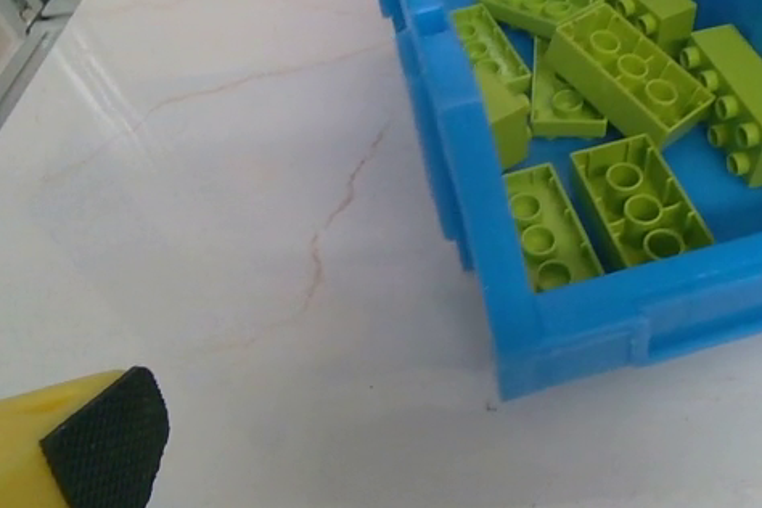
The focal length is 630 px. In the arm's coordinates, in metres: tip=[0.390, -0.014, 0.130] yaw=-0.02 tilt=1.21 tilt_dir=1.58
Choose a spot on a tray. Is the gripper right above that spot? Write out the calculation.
Tray: at (664, 306)
Spot straight below the gripper: below the image
Offset right in the image ~ 0.048 m
Offset up in the image ~ 0.051 m
Image right, in the arm's axes = (cos(yaw), sin(yaw)) = (cos(-0.02), sin(-0.02)) = (1.000, -0.020)
Image up, in the arm's axes = (-sin(yaw), cos(yaw)) = (0.020, 1.000)
Move = offset right * image right + offset up * image up = 0.048 * (1.000, -0.020) + 0.051 * (0.020, 1.000) = (0.049, 0.050) m
Target = tip + move = (0.390, -0.014) + (0.049, 0.050) = (0.439, 0.036) m
Distance to move = sqrt(0.049**2 + 0.050**2) = 0.070 m
Lined up (within 0.02 m)? 0.070 >= 0.02, so no
